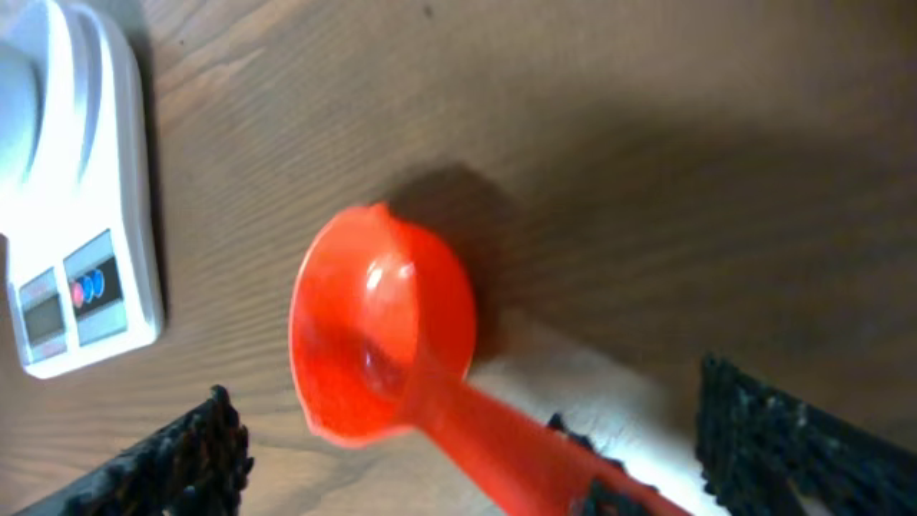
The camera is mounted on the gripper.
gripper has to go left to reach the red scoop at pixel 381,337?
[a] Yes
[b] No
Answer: a
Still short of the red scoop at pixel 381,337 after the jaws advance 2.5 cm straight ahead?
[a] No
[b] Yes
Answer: b
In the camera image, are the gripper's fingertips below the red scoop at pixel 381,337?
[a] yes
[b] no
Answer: a
